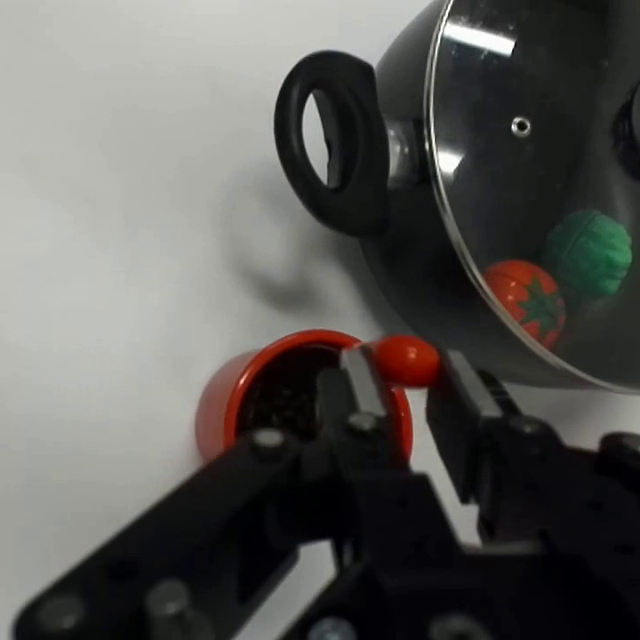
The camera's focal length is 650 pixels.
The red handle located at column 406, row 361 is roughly 1.6 centimeters across.
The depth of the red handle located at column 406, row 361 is 16.2 centimeters.
